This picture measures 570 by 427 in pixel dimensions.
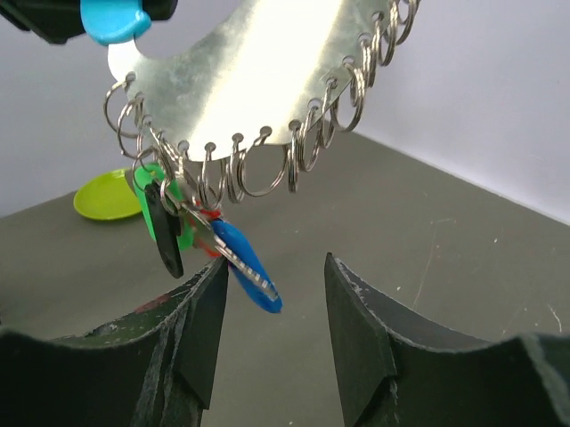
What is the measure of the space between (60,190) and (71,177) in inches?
1.31

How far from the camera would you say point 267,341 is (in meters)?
0.389

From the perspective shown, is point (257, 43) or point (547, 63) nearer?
point (257, 43)

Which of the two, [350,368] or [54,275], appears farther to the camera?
[54,275]

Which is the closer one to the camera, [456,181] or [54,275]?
[54,275]

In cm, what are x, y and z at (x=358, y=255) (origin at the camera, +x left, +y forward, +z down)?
(-10.3, 49.1, 5.5)

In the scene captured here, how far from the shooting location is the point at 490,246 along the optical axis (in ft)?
1.654

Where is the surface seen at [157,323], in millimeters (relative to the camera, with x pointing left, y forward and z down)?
(29, 79, 24)

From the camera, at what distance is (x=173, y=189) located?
0.441 feet

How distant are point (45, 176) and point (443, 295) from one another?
690 mm

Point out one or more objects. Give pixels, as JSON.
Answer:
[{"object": "keyring", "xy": [150, 165]}]

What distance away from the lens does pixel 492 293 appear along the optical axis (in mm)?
437

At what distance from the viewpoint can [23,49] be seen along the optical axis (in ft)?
1.745

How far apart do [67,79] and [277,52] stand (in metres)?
0.619

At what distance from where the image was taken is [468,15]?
0.552 meters

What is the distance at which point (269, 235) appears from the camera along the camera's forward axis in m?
0.527

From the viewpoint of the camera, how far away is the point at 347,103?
0.807m

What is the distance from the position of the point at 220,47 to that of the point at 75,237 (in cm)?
51.1
